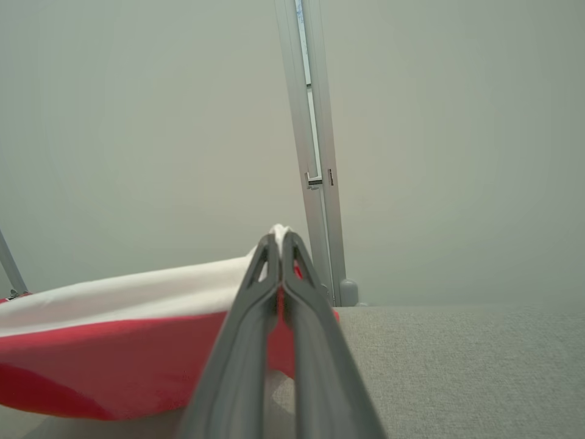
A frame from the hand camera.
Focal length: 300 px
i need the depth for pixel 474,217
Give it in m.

Pixel 474,217 sits about 0.529 m away.

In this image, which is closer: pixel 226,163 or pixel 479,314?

Pixel 479,314 is closer to the camera.

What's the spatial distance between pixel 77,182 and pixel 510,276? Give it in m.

Around 0.912 m, point to point.

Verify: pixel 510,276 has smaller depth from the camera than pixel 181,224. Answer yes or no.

yes

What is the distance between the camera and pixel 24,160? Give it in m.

Approximately 0.673 m.

